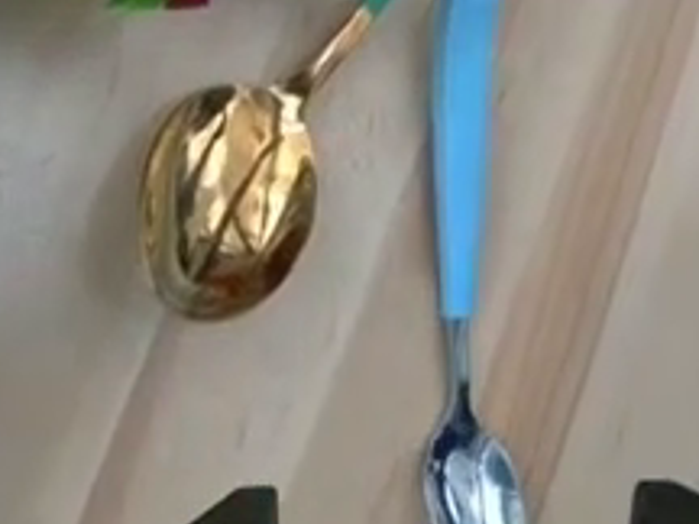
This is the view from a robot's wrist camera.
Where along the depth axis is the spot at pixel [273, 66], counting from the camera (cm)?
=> 24.9 cm
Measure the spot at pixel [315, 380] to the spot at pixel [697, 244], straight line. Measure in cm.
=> 13.4 cm
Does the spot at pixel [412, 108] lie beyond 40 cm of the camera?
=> No
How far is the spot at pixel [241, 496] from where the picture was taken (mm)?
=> 103 mm
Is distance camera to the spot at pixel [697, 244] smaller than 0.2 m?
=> No
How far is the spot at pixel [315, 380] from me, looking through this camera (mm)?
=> 254 mm
